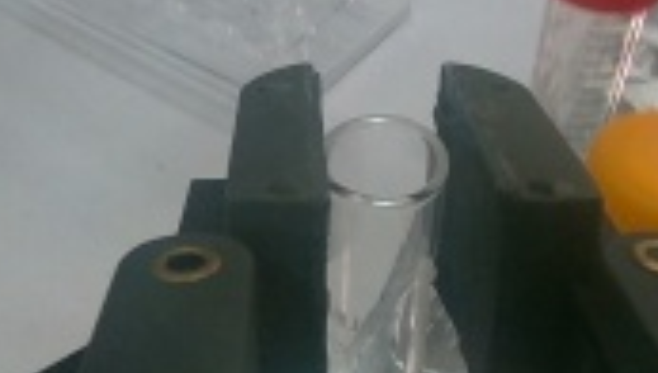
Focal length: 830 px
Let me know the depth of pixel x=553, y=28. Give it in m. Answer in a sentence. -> Its depth is about 0.142 m.
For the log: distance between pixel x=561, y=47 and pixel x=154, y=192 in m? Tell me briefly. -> Somewhere around 0.168 m.
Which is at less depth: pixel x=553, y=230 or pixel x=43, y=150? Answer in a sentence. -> Pretty sure it's pixel x=553, y=230.
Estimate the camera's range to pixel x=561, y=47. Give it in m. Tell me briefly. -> About 0.143 m.
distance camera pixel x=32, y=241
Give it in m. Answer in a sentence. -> I'd say 0.263 m.
